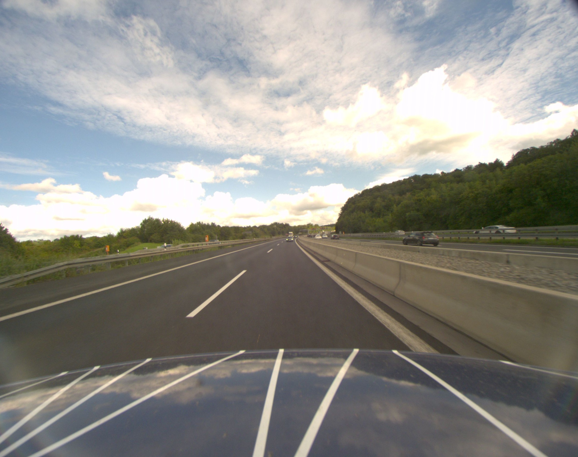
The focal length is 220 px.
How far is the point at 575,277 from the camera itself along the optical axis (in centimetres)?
413

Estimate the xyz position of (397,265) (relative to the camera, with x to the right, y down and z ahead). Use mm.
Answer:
(3431, 1193, 7107)

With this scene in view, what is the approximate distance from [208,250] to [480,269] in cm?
2661

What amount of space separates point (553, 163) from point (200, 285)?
6603cm

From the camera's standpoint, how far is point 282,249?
26.3m

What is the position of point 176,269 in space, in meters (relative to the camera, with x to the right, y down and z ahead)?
(-6.27, 2.27, 11.90)

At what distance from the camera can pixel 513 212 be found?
48117 mm

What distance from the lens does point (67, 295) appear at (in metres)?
6.67

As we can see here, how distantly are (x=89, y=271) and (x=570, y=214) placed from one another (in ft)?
231

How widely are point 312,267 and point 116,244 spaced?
84.7 meters

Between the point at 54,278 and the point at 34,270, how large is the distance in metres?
2.05

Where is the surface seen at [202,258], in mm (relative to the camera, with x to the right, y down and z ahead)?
(-7301, 2486, 17970)

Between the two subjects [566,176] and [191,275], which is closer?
[191,275]

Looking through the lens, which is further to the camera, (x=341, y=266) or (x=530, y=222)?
(x=530, y=222)

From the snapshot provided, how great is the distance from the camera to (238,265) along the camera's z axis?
43.1 feet

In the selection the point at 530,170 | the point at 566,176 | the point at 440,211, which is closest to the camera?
the point at 566,176

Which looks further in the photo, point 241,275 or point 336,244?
point 336,244

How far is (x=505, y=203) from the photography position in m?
53.7

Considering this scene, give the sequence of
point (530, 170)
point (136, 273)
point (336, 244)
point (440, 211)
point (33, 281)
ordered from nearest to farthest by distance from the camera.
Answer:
point (33, 281), point (136, 273), point (336, 244), point (530, 170), point (440, 211)

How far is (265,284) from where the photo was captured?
7552mm

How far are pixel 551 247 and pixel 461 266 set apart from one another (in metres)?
18.0

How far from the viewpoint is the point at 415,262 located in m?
7.28

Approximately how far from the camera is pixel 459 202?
67925 mm
